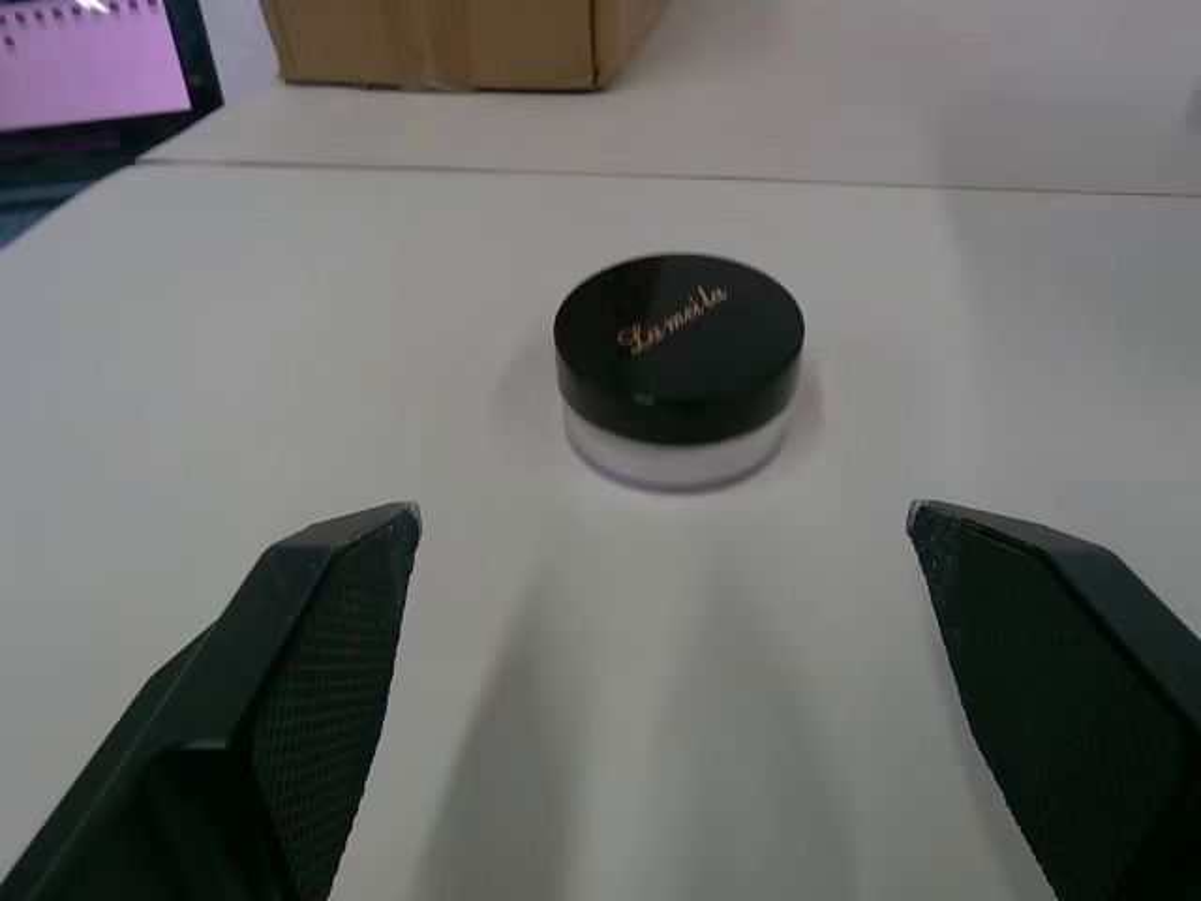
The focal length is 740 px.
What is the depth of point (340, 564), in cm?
7.3
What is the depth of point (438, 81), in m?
0.35
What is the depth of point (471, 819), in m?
0.11
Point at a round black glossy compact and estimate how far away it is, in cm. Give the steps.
Location: (678, 346)
Opposite edges: (558, 371), (798, 371)
Apparent size = 798 − 558 = 240 px
Actual size ≈ 4.9 cm
Distance from the camera = focal length × actual size / apparent size = 740 × 4.9 / 240 = 15.1 cm
